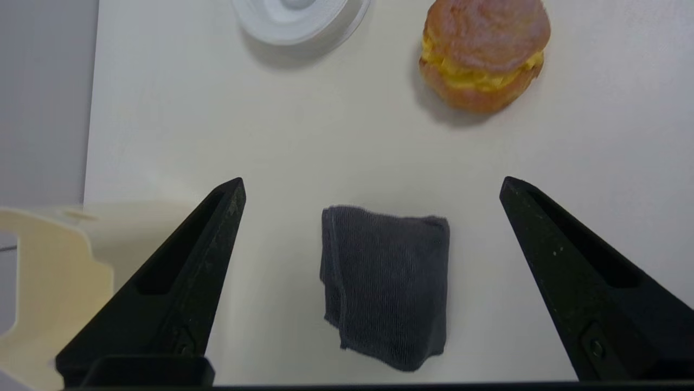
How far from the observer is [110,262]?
216 millimetres

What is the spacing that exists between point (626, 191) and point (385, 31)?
0.642ft

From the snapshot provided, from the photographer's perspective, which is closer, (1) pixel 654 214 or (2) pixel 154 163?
(1) pixel 654 214

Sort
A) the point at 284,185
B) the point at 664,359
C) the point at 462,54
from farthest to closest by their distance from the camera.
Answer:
1. the point at 284,185
2. the point at 462,54
3. the point at 664,359

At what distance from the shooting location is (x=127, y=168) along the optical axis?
37.5 centimetres

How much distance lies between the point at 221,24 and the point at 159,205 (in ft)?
0.594

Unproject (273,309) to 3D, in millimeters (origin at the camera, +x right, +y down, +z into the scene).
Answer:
(-66, 100, 314)

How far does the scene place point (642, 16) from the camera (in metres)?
0.206

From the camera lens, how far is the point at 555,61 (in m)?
0.223

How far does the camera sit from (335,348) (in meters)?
0.294

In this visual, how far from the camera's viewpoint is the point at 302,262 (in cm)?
30.2

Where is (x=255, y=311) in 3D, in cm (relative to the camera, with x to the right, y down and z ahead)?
(-8.4, 10.5, 32.2)

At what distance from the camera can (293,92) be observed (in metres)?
0.297

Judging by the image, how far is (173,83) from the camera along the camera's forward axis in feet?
1.130

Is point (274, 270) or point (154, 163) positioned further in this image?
point (154, 163)

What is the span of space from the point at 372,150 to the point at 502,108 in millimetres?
96

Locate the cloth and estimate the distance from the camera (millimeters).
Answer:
(385, 284), 227 millimeters

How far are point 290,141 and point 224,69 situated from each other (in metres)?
0.098
